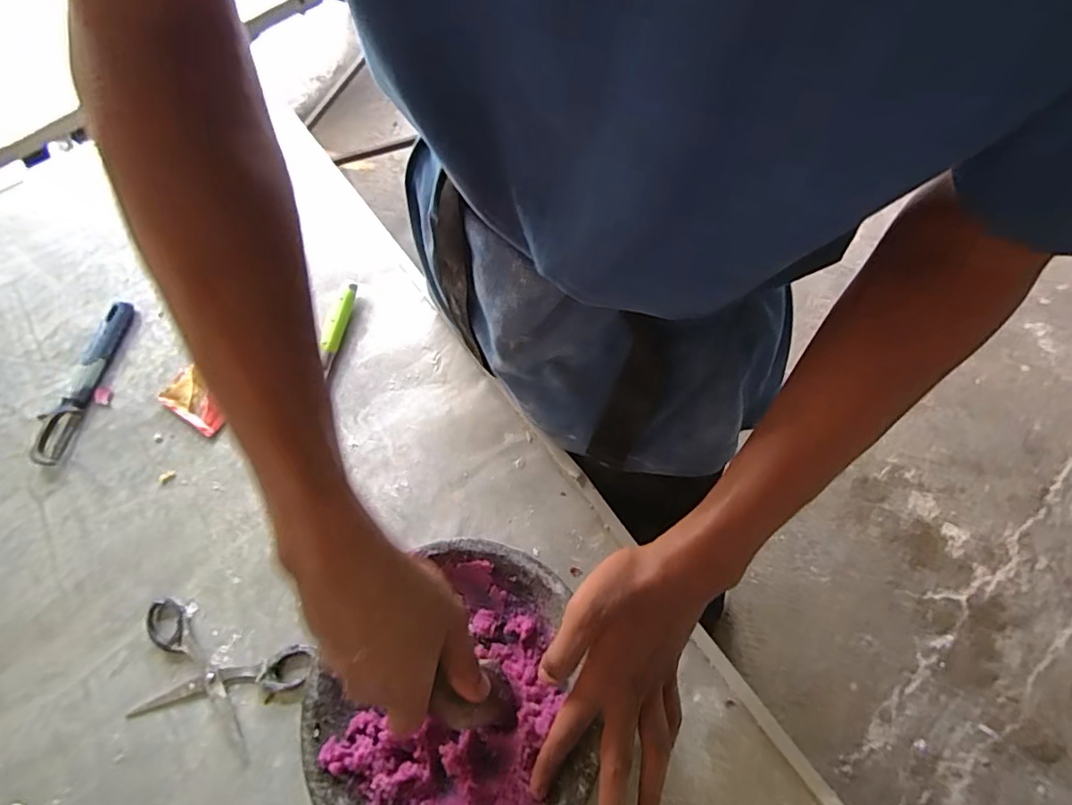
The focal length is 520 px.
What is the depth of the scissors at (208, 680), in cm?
41.3
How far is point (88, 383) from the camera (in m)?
0.53
